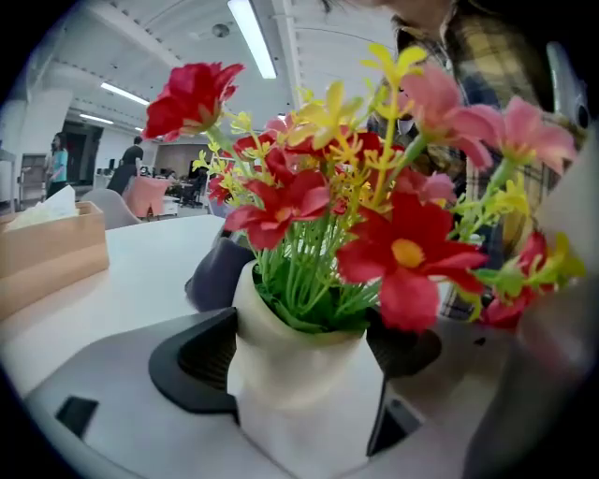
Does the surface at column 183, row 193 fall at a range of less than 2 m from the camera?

No

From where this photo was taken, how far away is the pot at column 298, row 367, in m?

0.078 m

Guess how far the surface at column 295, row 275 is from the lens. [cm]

9.8 cm

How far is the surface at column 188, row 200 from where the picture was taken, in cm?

387.0 cm

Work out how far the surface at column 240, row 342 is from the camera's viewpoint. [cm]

9.4 cm

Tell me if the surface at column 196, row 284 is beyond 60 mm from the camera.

Yes

